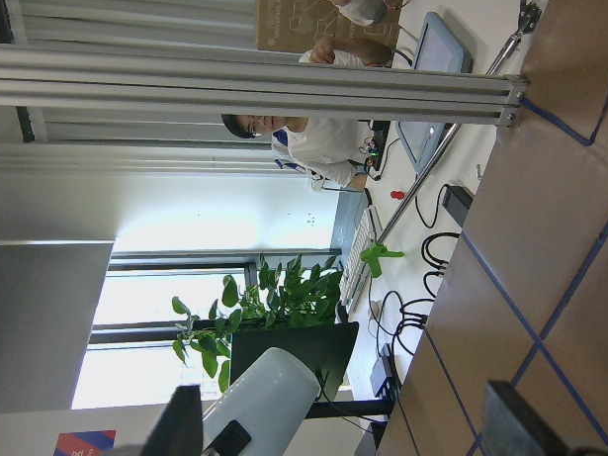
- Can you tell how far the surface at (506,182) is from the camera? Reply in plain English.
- I'd estimate 25.9in.
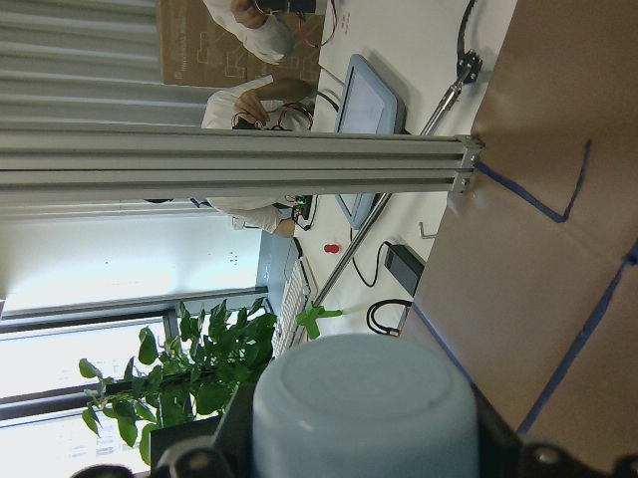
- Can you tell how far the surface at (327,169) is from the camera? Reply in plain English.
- I'd estimate 19.2in.
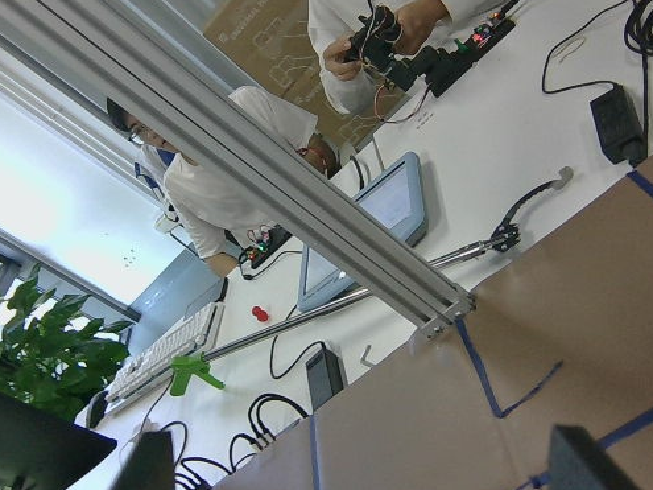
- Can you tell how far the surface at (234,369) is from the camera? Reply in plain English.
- I'd estimate 46.9in.
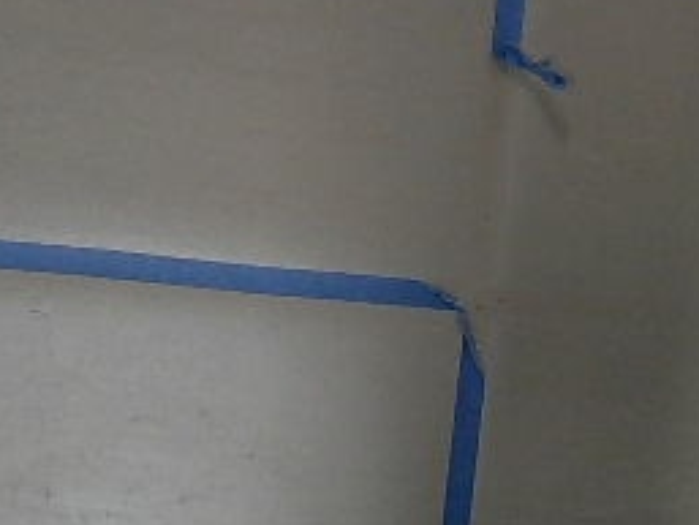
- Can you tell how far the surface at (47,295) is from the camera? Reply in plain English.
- I'd estimate 18.1in.
